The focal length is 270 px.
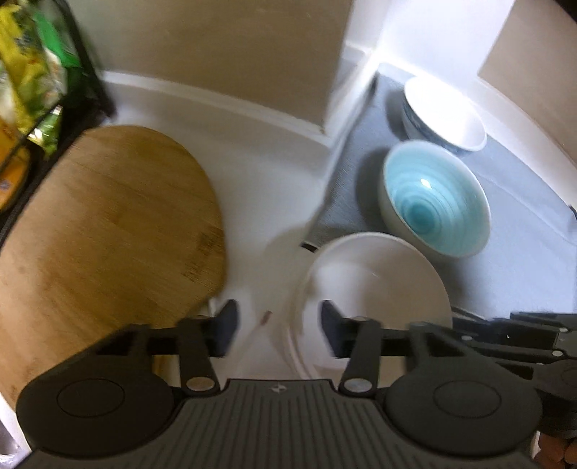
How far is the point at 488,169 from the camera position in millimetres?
295

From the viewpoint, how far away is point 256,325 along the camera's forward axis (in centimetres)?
19.7

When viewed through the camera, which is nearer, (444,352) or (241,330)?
(444,352)

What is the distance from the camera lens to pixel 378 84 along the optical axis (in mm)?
296

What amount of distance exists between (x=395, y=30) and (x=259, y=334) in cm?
38.9

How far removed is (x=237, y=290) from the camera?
0.206m

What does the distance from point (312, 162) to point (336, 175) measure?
0.030m

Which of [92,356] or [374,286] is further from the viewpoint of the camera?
[374,286]

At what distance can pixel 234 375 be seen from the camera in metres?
0.183

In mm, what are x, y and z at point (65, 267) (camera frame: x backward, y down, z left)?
(-193, 24, 212)

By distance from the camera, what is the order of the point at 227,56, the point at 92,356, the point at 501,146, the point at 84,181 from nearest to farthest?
the point at 92,356, the point at 227,56, the point at 84,181, the point at 501,146

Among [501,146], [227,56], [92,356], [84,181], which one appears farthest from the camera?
[501,146]

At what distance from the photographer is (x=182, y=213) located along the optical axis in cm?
21.3

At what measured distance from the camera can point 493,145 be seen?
31.0 centimetres

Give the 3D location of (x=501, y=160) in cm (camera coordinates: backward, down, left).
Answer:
(-30.3, -12.6, -33.1)

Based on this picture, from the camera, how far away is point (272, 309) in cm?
20.3

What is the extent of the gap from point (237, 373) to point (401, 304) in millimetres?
134

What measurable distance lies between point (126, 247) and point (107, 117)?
0.218 meters

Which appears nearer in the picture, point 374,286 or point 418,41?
point 374,286

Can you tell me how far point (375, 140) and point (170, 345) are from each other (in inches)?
10.76

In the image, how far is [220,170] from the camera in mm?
250

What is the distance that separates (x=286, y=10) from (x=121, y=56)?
230 millimetres

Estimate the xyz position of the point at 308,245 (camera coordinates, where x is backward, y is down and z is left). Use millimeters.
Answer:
(-224, 2, -18)
